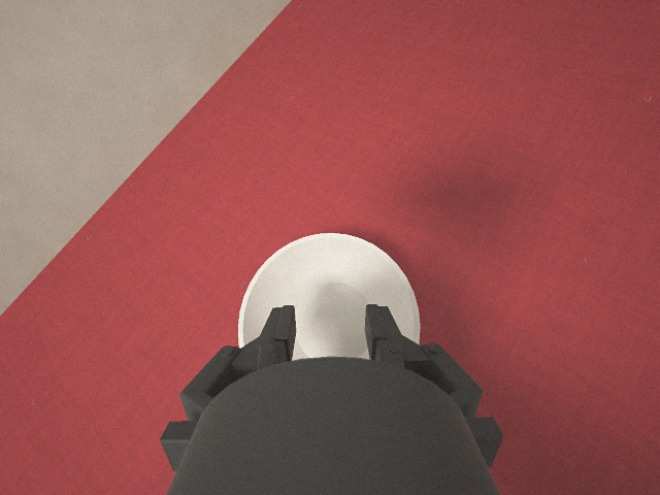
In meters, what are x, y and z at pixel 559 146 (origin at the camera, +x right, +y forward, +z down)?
(0.162, 0.189, -0.071)

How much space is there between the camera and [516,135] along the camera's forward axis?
198 millimetres

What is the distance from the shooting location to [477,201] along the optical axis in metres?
0.188

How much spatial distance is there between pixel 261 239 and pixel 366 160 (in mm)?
106

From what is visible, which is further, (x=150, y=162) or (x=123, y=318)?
(x=150, y=162)

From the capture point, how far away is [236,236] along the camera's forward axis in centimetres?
21.7

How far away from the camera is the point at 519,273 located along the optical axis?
168mm

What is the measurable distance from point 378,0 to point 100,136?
0.466 m

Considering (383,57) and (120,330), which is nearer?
(120,330)

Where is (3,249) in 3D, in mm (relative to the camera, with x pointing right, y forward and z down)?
(-508, 417, 2)

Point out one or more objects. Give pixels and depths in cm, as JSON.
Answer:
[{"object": "bowl", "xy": [329, 295], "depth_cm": 18.2}]

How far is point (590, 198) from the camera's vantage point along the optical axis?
17.4 cm

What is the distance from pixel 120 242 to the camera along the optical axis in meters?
0.238

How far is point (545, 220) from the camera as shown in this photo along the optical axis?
0.175 meters

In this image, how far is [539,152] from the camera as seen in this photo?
0.626 feet

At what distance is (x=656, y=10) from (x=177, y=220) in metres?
0.421

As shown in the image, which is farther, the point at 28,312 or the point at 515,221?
the point at 28,312

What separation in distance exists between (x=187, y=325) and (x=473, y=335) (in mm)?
197
